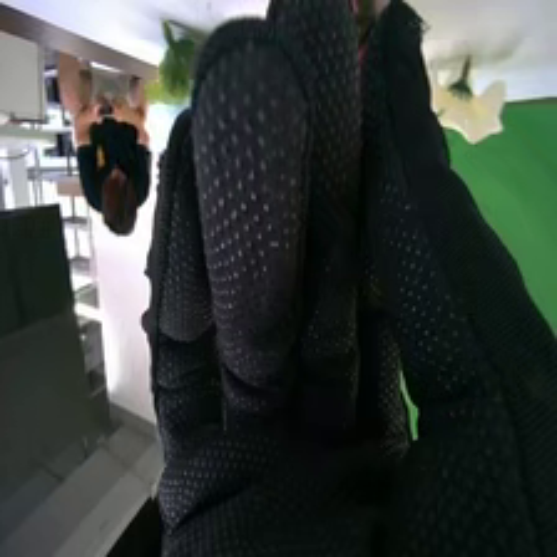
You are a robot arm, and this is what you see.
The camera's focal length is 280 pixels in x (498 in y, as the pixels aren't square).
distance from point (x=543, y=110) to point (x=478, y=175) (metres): 0.20
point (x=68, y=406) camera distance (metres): 0.73
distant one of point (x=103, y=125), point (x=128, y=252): point (x=128, y=252)
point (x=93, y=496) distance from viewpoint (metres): 2.85
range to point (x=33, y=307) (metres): 0.67
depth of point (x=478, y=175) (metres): 1.02
